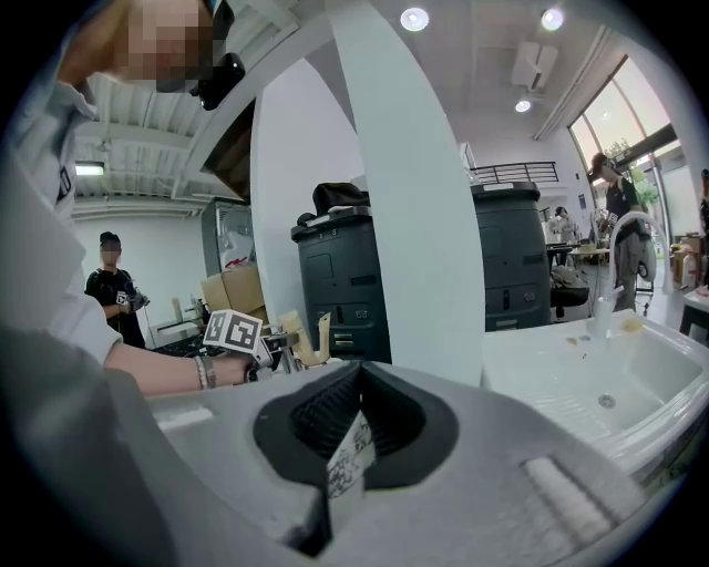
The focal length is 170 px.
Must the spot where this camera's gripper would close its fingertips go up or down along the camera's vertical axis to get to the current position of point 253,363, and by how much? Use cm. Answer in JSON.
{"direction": "down", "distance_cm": 9.9}

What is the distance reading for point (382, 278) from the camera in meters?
0.371

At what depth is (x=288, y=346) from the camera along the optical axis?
0.333 meters

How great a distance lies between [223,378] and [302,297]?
95.3cm

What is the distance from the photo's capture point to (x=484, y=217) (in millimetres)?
593

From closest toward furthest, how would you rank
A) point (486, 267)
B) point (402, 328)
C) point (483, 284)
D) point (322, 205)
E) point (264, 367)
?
point (264, 367)
point (483, 284)
point (402, 328)
point (486, 267)
point (322, 205)

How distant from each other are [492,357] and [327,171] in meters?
2.010

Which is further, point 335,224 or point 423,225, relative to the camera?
point 335,224

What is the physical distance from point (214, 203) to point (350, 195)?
1.550 meters

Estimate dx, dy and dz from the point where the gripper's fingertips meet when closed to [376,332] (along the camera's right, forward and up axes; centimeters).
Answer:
(9.1, 66.0, -20.8)

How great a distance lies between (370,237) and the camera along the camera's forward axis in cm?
74.8

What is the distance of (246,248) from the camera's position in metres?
1.661

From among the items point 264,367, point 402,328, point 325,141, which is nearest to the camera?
point 264,367

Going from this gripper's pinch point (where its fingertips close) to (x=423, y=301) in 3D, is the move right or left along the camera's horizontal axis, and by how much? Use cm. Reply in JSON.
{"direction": "right", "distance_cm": 14.4}

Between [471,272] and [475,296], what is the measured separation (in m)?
0.047

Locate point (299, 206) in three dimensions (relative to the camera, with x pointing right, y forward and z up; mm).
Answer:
(-461, 1223, 561)

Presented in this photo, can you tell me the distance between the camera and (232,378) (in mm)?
230

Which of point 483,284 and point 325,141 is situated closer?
point 483,284

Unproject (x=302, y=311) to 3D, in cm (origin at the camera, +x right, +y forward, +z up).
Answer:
(-39.3, 114.8, -24.3)

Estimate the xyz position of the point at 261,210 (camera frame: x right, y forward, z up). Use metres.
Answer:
(-0.599, 0.921, 0.416)

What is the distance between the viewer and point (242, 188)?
7.000 feet

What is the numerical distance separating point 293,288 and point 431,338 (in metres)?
0.971

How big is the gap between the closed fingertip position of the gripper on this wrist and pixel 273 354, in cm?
27.1

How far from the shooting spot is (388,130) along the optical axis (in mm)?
314

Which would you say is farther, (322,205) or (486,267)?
(322,205)

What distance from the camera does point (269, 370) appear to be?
277mm

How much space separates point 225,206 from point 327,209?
1464 mm
